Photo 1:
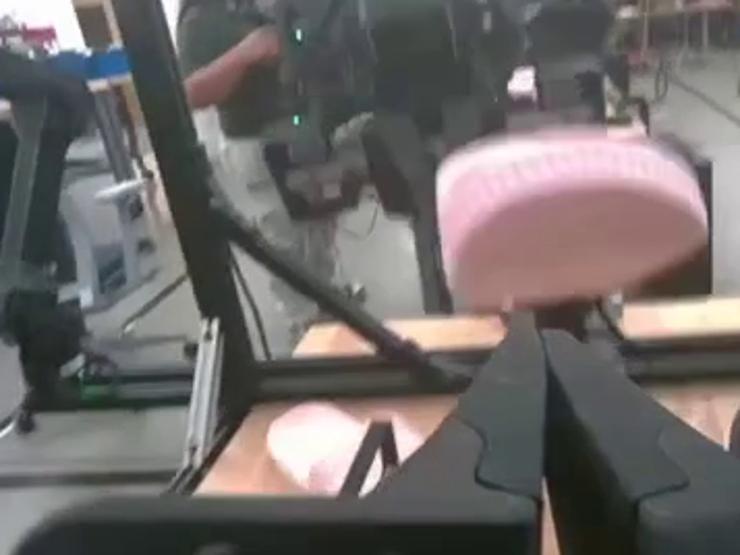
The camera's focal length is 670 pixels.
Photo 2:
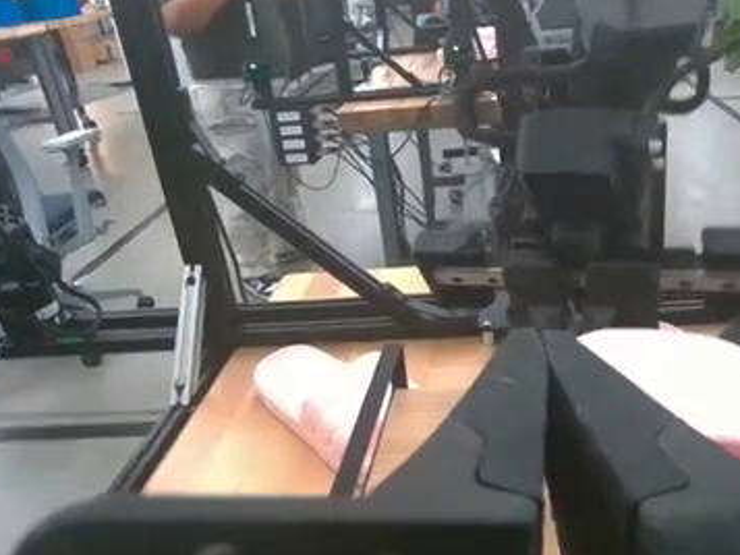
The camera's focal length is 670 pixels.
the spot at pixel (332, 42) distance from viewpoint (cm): 215.8
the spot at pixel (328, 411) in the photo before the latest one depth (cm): 68.1
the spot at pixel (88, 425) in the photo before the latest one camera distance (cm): 255.1
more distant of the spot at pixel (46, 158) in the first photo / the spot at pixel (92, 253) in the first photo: spot at pixel (92, 253) in the first photo
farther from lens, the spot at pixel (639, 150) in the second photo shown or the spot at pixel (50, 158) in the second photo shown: spot at pixel (50, 158) in the second photo shown
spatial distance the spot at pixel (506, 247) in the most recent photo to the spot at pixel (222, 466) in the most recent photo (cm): 38.8
